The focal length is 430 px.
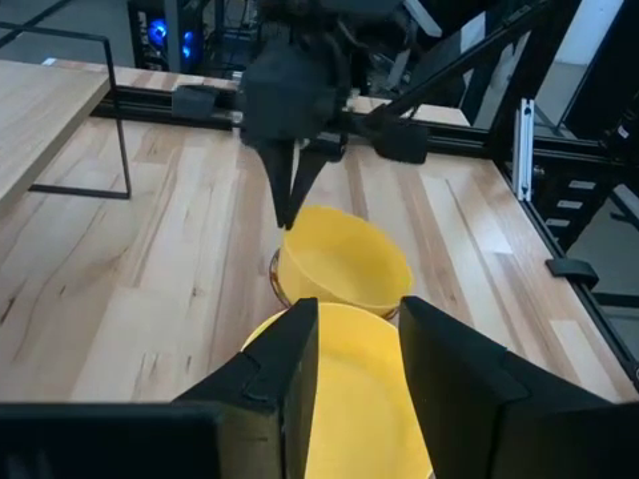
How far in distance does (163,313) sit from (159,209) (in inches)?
6.10

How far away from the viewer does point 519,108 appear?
647 millimetres

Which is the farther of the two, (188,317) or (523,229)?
(523,229)

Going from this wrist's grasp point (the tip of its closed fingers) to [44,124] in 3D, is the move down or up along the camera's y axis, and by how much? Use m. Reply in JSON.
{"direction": "up", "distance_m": 0.108}

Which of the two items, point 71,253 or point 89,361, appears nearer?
point 89,361

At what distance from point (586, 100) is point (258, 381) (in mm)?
3423

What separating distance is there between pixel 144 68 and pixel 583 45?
292.5 cm

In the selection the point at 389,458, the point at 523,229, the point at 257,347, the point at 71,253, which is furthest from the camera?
the point at 523,229

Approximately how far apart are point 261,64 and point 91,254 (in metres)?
0.28

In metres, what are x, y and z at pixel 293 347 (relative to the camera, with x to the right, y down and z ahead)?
(-0.005, 0.019, 0.075)

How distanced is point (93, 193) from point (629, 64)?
302.4 cm

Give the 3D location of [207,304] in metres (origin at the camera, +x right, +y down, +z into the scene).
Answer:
(-0.106, 0.061, 0.407)

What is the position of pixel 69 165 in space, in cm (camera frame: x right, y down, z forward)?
(-31.1, -9.2, 53.7)

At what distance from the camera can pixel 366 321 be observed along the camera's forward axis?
279mm

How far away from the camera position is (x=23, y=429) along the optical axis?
0.04 m

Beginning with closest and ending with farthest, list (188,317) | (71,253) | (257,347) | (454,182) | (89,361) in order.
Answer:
(257,347)
(89,361)
(188,317)
(71,253)
(454,182)

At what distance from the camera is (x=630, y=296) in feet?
5.88

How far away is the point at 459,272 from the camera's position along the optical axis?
1.607 feet

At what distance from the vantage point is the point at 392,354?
0.28 meters

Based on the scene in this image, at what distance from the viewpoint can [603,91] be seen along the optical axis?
267.1 centimetres

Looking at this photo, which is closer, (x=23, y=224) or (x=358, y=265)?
(x=358, y=265)

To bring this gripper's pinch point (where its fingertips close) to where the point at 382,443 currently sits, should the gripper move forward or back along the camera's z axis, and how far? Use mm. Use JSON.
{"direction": "forward", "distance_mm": 150}

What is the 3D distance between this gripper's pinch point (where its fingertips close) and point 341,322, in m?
0.18

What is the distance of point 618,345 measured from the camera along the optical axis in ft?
1.43

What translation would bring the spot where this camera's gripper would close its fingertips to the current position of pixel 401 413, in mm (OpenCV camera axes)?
(41, 90, 163)

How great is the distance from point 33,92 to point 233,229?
0.22 meters

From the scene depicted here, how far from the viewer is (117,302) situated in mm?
393
